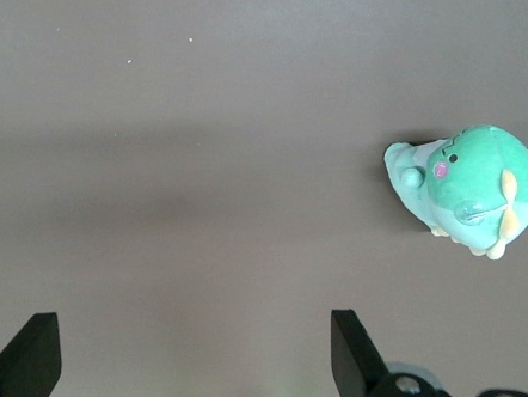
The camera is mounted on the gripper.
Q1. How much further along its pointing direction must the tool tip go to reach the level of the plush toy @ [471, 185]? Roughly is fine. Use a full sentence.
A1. The gripper's remaining advance to be level with the plush toy @ [471, 185] is 0.27 meters.

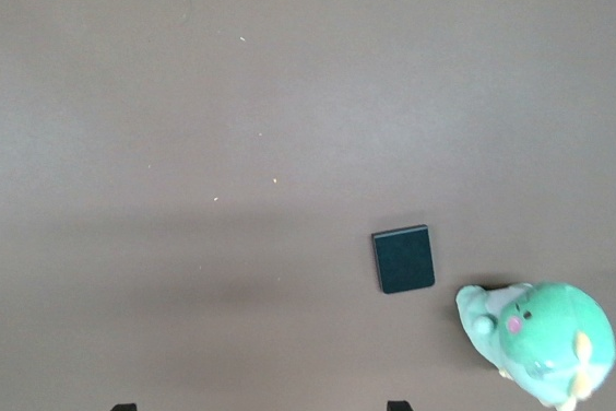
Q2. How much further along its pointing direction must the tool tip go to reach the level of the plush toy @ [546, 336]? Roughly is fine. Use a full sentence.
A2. The gripper's remaining advance to be level with the plush toy @ [546, 336] is 0.24 meters.

